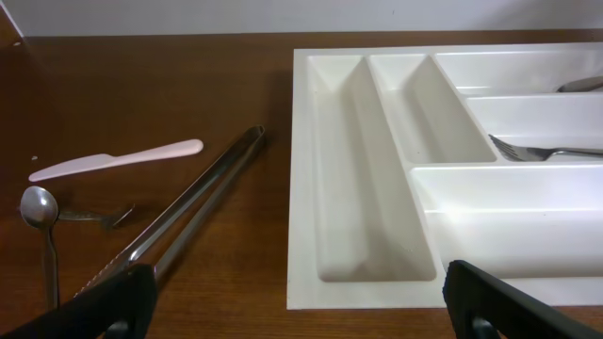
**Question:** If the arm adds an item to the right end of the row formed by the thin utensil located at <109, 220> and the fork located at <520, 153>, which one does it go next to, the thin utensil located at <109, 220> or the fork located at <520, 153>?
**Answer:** the fork

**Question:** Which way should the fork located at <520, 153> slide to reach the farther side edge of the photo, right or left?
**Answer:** left

